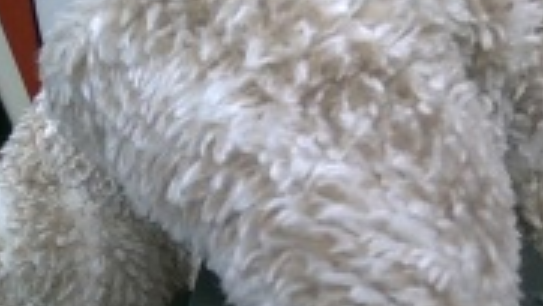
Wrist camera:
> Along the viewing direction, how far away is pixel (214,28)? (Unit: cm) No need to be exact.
About 8 centimeters.
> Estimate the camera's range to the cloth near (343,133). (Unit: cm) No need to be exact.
That's 8 centimeters.
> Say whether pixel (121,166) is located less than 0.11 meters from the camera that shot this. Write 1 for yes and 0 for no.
1
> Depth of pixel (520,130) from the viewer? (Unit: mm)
Approximately 95 millimeters.
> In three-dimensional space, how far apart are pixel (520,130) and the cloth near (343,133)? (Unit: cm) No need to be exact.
Around 3 centimeters.
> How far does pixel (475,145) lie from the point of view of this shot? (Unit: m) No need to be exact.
Depth: 0.08 meters.
